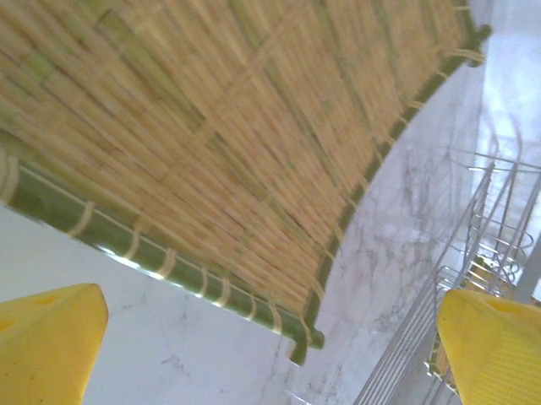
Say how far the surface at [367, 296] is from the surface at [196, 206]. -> About 0.260 m
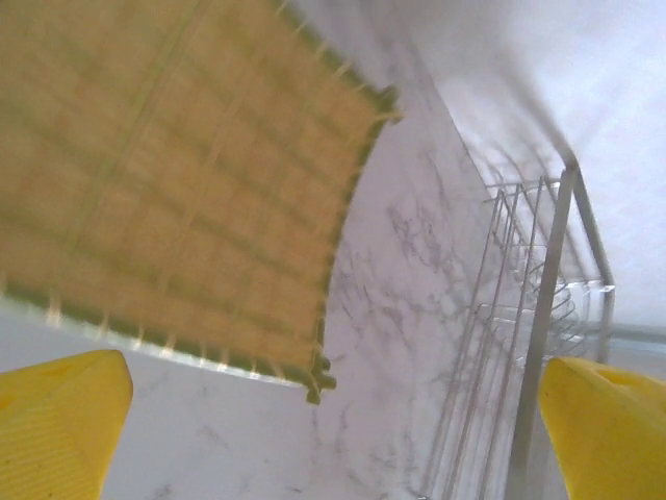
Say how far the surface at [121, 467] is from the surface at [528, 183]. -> About 0.508 m
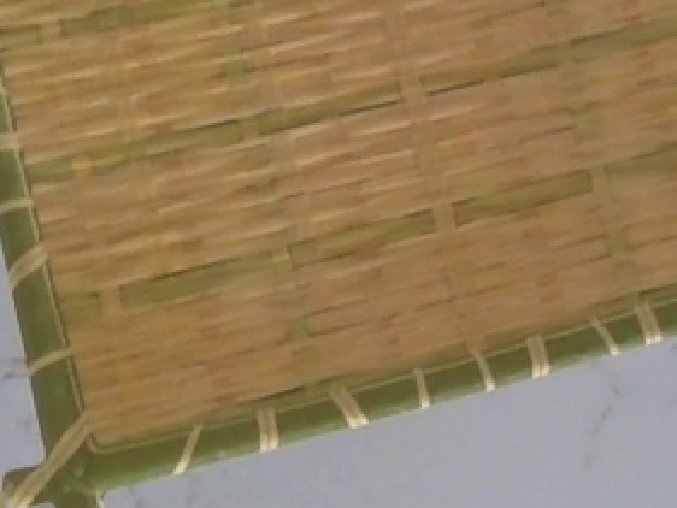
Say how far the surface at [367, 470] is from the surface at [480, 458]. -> About 0.031 m
